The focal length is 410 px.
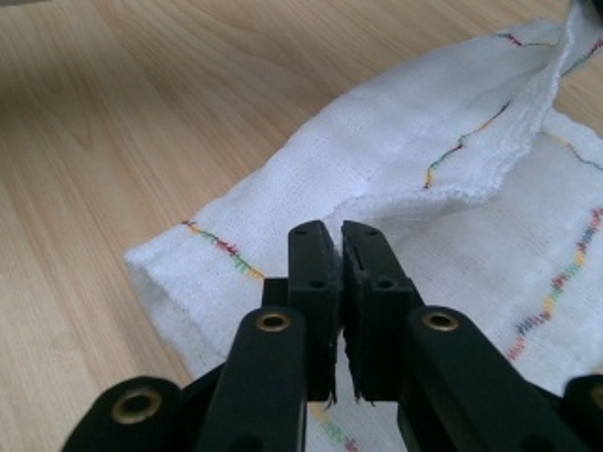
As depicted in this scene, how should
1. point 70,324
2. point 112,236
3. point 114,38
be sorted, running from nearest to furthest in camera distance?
point 70,324 < point 112,236 < point 114,38

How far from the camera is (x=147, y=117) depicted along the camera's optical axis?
0.741ft

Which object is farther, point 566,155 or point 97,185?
point 566,155

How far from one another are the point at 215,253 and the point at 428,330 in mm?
119

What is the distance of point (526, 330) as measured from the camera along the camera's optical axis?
0.18 meters

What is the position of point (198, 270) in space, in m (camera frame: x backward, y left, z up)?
(-0.168, 0.042, -0.018)

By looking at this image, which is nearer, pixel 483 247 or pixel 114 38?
pixel 483 247

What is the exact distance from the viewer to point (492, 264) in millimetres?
190

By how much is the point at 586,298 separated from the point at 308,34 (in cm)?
22.8

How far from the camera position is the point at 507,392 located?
5.5cm

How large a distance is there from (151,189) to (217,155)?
3.9 centimetres

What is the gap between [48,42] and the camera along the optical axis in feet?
0.82

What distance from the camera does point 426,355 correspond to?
0.212 feet

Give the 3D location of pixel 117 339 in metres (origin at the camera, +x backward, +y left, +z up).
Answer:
(-0.162, 0.074, -0.046)

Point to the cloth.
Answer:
(428, 170)

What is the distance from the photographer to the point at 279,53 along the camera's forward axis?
26.7cm

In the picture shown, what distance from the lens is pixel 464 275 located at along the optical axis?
187 millimetres
